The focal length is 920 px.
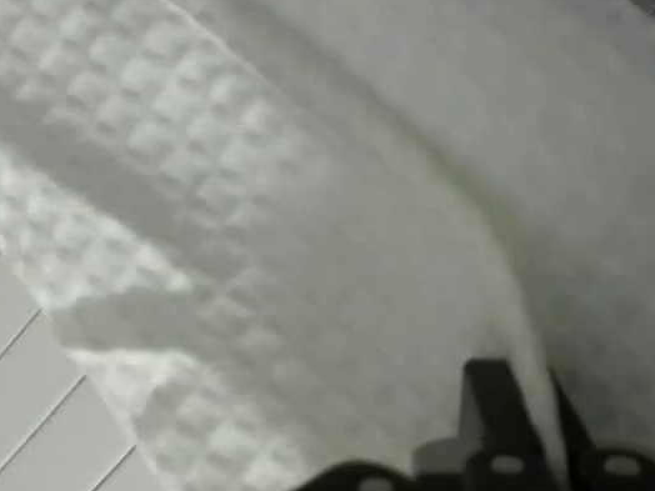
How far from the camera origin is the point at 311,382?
184 mm

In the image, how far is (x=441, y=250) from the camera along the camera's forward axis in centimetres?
19.2

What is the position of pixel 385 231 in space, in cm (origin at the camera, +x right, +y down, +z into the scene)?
(1.2, -0.3, 19.6)

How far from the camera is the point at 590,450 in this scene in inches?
5.16

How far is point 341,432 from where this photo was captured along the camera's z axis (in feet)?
0.584

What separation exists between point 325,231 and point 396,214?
1.6cm

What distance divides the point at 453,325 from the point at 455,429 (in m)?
0.021

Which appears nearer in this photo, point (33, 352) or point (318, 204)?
point (318, 204)

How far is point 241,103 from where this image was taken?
0.210 metres

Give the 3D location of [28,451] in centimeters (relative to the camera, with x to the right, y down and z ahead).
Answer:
(-23.8, 16.4, 72.2)

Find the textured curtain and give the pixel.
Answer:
(346, 151)

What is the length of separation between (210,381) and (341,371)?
2.7 cm

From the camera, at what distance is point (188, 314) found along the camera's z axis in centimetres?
19.5

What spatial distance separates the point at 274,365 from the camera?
187 millimetres

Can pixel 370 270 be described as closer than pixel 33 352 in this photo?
Yes

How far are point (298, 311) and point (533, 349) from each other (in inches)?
2.00

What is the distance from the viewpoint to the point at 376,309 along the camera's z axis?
190mm
